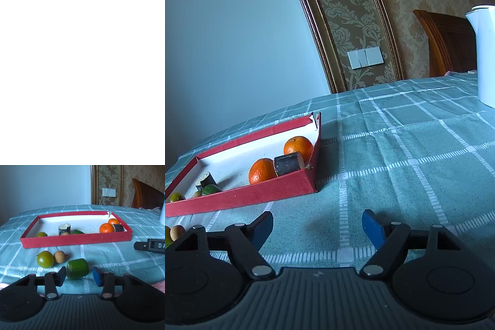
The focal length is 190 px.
farther from camera (the surface at (x=359, y=55) vs the surface at (x=454, y=142)) ... The surface at (x=359, y=55)
depth diff the surface at (x=217, y=129) - the surface at (x=281, y=159) ... 61.9 centimetres
the surface at (x=444, y=52) distance to camera ... 77.0 centimetres
the surface at (x=336, y=67) depth value ... 78.8 centimetres
estimated depth of the surface at (x=468, y=151) ... 20.1 centimetres
real distance the surface at (x=454, y=142) to the surface at (x=444, y=52) ... 93.2 centimetres
